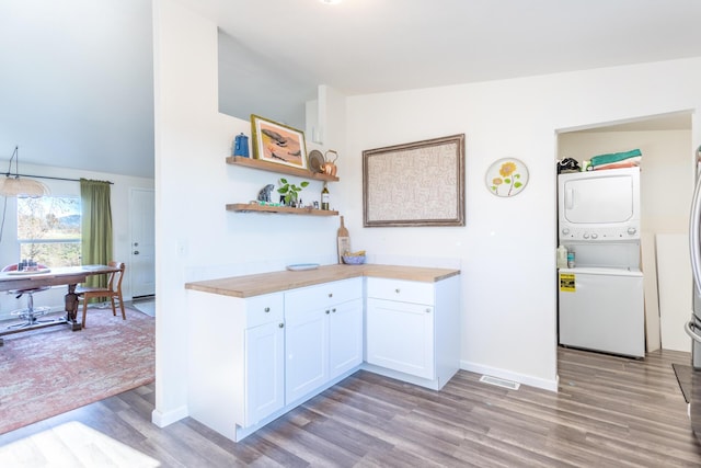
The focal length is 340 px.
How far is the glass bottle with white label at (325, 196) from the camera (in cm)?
335.1
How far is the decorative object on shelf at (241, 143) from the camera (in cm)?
247.1
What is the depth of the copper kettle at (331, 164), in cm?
326.6
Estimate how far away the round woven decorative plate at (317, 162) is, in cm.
321.1
